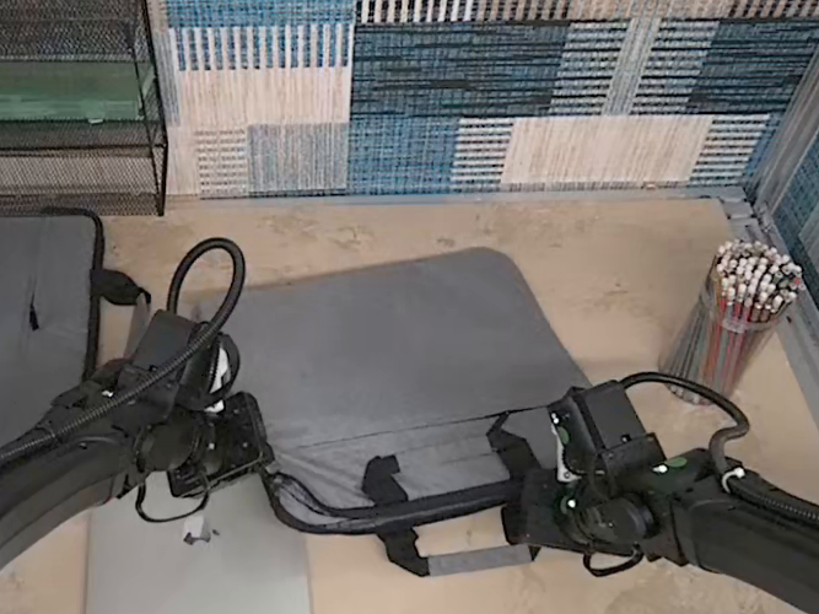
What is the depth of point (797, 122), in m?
1.163
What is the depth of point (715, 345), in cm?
96.6
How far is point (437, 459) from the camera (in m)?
0.938
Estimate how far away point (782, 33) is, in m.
1.093
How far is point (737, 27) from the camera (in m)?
1.081
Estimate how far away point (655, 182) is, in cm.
127.4
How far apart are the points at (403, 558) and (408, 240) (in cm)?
43.3
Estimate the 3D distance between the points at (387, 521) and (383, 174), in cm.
50.8
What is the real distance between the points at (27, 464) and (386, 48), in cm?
71.3
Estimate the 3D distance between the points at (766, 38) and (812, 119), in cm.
13.6
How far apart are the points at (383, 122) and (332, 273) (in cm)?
20.7
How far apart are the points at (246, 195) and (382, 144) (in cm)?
19.6
